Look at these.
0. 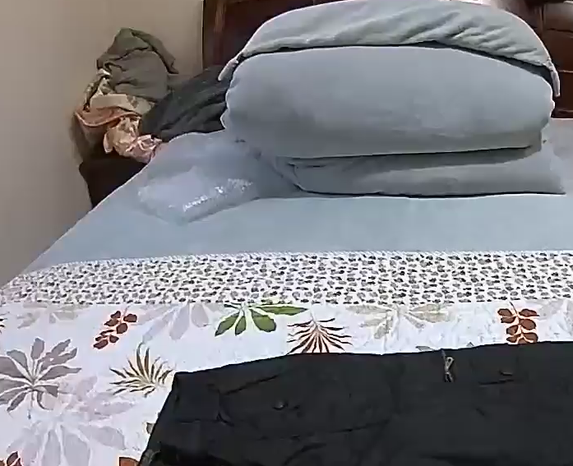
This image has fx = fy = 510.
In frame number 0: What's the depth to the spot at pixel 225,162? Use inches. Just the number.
47.8
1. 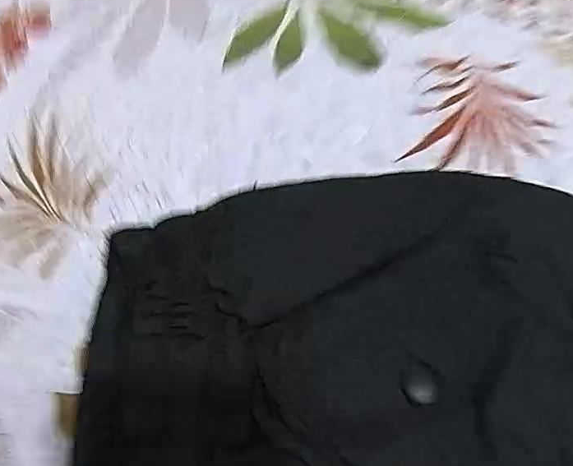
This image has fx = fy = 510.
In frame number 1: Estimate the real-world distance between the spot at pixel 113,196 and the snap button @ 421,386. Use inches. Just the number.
5.3
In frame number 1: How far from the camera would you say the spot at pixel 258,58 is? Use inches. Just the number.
8.6
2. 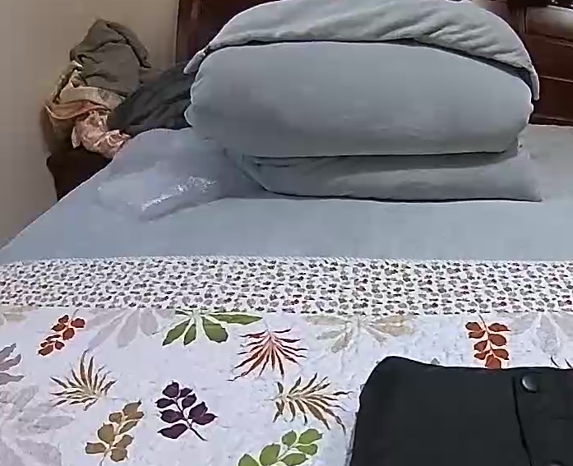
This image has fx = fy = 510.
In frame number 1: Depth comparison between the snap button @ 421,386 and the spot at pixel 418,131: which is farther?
spot at pixel 418,131
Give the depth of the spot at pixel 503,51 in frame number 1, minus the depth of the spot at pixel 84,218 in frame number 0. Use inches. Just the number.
-39.3
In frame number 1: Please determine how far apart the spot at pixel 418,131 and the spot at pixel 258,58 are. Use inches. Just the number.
3.1
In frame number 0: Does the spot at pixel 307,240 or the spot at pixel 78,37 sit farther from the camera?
spot at pixel 78,37
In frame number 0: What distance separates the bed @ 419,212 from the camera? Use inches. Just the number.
38.3
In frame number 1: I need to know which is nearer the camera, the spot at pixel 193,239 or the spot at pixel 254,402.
spot at pixel 254,402
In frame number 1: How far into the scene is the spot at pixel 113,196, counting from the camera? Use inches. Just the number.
7.6
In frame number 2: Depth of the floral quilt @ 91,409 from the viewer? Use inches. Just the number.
20.6
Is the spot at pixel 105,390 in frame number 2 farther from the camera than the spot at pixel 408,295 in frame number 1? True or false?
True.
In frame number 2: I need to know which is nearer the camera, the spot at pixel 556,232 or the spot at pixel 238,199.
spot at pixel 556,232
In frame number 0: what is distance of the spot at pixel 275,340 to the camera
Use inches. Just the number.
24.5
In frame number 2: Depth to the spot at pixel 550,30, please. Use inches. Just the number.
68.7
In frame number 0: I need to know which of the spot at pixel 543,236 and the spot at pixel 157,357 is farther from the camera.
spot at pixel 543,236
